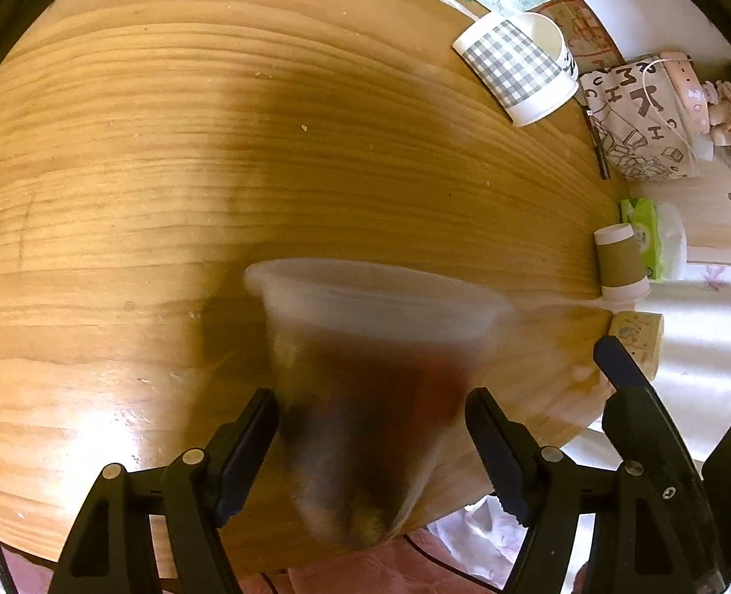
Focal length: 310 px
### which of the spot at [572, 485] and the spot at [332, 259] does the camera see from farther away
The spot at [332, 259].

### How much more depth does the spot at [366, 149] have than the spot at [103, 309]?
55mm.

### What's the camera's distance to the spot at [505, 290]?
210mm.

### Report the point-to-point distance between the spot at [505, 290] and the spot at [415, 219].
92mm.

